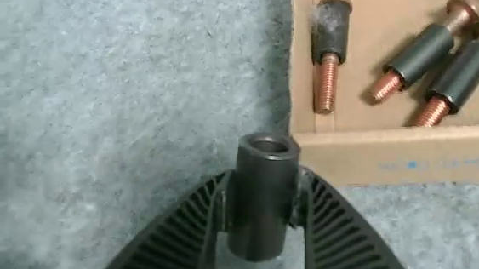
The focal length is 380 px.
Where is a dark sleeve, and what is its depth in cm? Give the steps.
Location: (259, 200)
Opposite edges: (251, 261), (272, 134)
Apparent size = sqrt((272 - 251)**2 + (261 - 134)**2) = 129 px
Real size ~ 4.0 cm
Distance = focal length * real size / apparent size = 380 * 4.0 / 129 = 11.8 cm
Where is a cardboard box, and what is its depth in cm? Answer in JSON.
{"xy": [408, 157], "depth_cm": 14.5}
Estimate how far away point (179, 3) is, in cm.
27.3
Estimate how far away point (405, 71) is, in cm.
18.3
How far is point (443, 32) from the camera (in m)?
0.19
